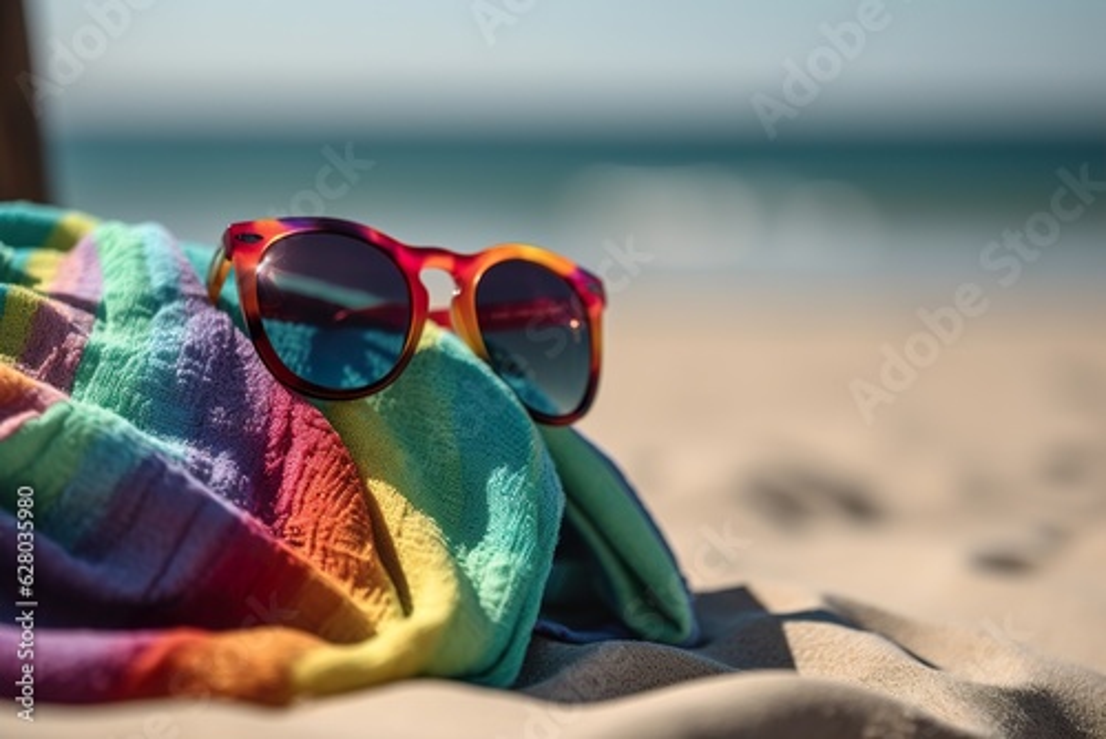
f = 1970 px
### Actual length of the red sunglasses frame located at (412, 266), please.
5.3 inches

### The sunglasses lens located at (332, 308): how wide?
2.0 inches

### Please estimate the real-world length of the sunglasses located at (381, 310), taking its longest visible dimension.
5.3 inches

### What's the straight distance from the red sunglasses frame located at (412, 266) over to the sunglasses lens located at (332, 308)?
1.2 inches

